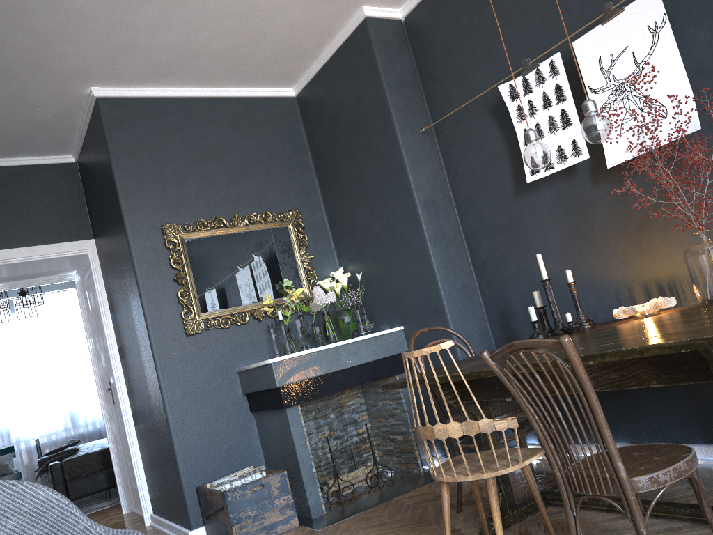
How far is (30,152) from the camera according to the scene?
4792 mm

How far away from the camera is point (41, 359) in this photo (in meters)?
8.65

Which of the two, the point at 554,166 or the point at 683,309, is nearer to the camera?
the point at 683,309

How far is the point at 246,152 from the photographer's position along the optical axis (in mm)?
4583

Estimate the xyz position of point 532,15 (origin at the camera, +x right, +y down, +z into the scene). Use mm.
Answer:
(932, -1386, 3272)

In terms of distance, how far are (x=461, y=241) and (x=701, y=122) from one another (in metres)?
1.60

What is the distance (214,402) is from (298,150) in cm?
202

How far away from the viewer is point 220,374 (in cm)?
411

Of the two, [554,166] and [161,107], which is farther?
[161,107]

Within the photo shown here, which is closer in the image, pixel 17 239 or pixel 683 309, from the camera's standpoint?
pixel 683 309

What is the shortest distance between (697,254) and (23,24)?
3.45 m

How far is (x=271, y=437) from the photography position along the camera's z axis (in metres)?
3.96

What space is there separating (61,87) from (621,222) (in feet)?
11.4

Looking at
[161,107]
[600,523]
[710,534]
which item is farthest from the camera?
[161,107]

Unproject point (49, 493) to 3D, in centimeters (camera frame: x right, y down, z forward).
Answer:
(-89, 62, 178)

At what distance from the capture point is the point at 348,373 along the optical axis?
12.9 feet

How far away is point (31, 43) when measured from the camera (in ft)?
11.3

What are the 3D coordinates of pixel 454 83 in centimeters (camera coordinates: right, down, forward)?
(61, -120, 383)

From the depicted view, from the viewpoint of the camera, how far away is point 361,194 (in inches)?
171

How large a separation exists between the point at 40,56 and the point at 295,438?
2.69 m

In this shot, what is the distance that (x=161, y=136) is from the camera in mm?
4278

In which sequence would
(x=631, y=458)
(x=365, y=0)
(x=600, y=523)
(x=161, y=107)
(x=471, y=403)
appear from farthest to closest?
1. (x=161, y=107)
2. (x=365, y=0)
3. (x=471, y=403)
4. (x=600, y=523)
5. (x=631, y=458)

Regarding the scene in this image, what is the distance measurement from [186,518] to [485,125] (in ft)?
9.97
